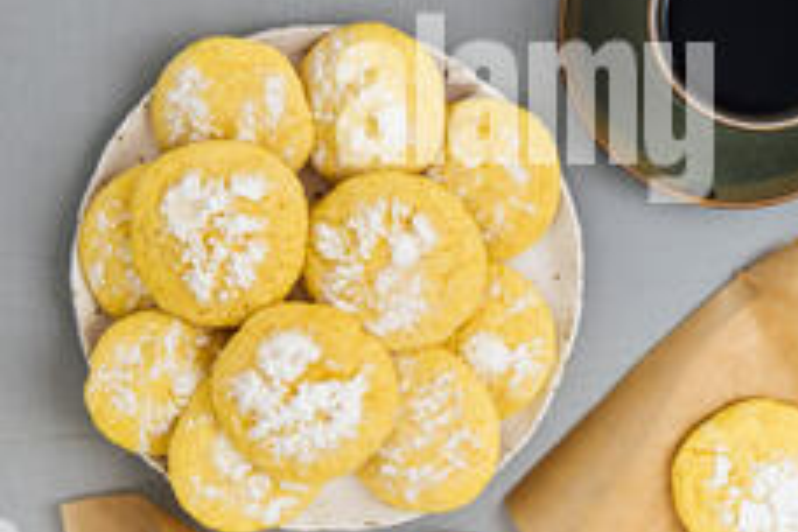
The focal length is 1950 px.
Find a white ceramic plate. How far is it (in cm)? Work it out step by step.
Position in the image: (533, 264)
Endpoints: (99, 162), (561, 376)
Size in the image = √((561 - 99)² + (376 - 162)²) = 509 px
True size ≈ 21.1 cm
Distance = focal length · true size / size in the image = 1950 · 21.1 / 509 = 80.8 cm
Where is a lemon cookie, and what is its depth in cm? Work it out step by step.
Position in the image: (306, 393)
Endpoints: (222, 355), (393, 425)
Size in the image = √((393 - 222)² + (425 - 355)²) = 185 px
True size ≈ 7.0 cm
Distance = focal length · true size / size in the image = 1950 · 7.0 / 185 = 73.8 cm
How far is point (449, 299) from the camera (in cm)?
75.7
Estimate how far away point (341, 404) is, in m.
0.74
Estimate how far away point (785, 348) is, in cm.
83.9
